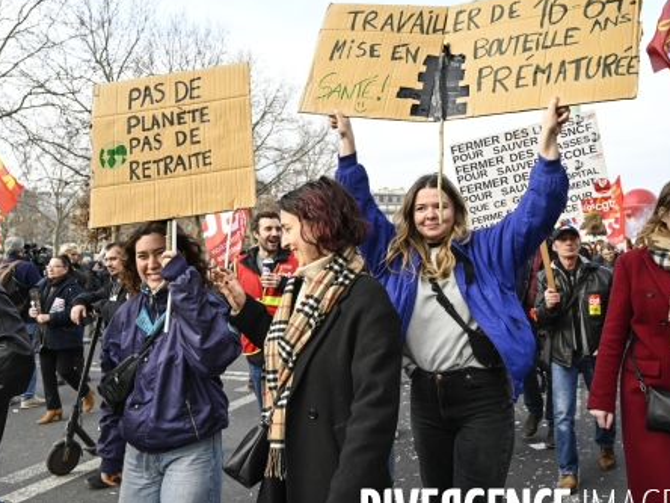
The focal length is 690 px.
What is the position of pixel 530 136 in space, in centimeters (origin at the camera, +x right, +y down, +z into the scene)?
(192, -113, 685)

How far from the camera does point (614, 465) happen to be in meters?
5.80

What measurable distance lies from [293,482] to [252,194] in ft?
5.09

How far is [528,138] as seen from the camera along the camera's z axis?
6.84 meters

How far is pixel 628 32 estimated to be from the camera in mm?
3231

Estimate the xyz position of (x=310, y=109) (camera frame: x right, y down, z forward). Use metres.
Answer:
(-0.13, -0.74, 3.59)

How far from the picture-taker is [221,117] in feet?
11.4

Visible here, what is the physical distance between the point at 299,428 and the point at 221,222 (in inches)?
425

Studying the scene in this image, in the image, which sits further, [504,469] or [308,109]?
[308,109]

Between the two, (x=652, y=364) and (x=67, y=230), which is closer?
(x=652, y=364)

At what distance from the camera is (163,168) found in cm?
352

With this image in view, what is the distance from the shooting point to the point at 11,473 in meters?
5.71

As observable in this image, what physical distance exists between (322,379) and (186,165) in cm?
164

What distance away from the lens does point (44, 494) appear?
5.18 meters

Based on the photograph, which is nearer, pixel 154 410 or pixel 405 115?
pixel 154 410

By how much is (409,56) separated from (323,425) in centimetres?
215

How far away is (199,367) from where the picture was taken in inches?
114

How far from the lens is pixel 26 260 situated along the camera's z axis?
10090mm

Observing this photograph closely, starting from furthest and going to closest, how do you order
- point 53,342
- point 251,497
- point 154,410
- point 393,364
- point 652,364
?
1. point 53,342
2. point 251,497
3. point 652,364
4. point 154,410
5. point 393,364

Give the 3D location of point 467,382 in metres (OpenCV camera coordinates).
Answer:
(0.56, 0.56, 2.97)

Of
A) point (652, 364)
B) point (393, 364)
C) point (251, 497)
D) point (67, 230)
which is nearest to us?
point (393, 364)

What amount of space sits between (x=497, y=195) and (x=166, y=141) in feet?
13.8

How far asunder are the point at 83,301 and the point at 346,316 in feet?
19.7
